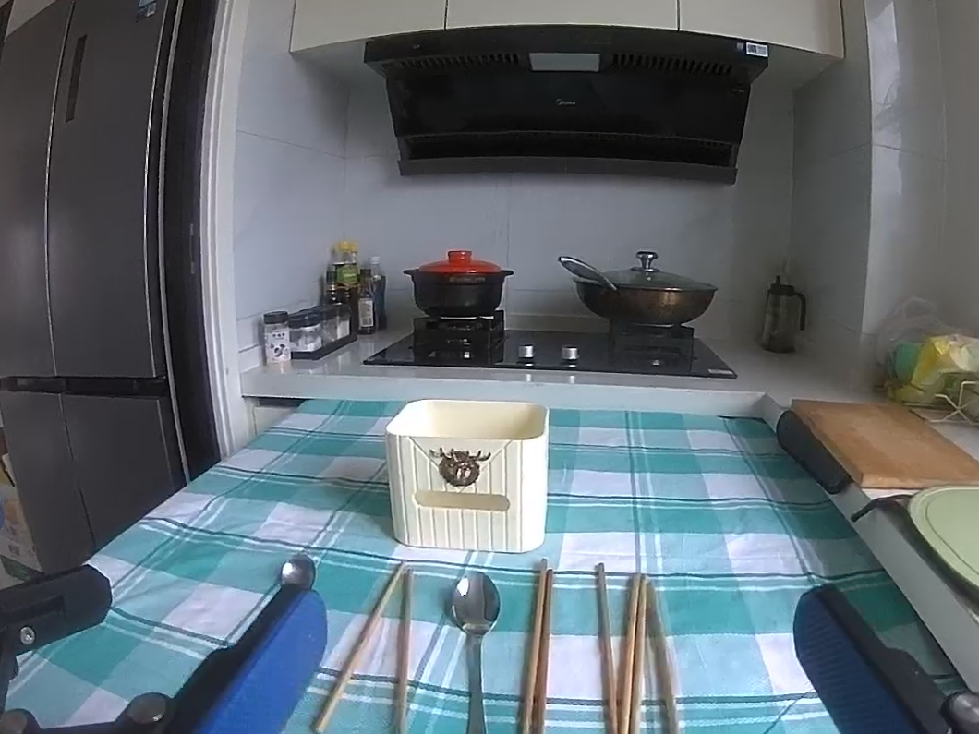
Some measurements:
Prompt: Would the wooden cutting board @ (882,443) be cut away before the middle if you cropped the photo bit by bit from its right side?
Response: Yes

Prompt: Which side of centre, left or right, is the only one the part of the wooden cutting board @ (882,443) is present in?
Response: Right

